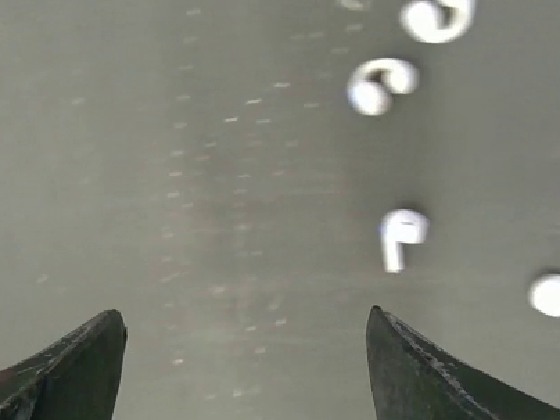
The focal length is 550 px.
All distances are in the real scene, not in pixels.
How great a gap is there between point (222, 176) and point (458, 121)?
12.2cm

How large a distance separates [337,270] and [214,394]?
0.112m

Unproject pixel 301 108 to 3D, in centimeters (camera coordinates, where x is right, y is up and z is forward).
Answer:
(1.0, 5.0, 27.4)

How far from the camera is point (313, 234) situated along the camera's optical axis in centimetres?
28.2

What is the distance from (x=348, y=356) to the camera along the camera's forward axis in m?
0.285

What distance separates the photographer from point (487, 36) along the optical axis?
240 mm

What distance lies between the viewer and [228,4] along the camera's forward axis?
0.280 m

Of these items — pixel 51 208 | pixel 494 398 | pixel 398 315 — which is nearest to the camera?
pixel 494 398

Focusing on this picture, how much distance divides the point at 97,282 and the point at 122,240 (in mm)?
36

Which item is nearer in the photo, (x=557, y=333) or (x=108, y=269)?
(x=557, y=333)

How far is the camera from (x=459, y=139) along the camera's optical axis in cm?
25.0

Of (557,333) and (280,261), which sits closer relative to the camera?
(557,333)

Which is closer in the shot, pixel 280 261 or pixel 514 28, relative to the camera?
pixel 514 28

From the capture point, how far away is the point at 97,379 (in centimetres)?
11.7

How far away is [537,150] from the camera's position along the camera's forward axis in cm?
24.0

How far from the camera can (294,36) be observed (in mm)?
270

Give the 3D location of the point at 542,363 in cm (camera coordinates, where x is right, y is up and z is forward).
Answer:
(12.2, -7.1, 25.0)

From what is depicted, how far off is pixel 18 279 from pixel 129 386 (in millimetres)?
108

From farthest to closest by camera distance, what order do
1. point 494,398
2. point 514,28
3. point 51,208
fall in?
1. point 51,208
2. point 514,28
3. point 494,398

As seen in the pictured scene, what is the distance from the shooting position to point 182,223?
309 mm

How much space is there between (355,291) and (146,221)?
129 mm

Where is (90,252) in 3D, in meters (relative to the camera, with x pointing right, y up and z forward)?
(-0.119, -0.027, 0.337)

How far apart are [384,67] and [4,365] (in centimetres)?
33.3
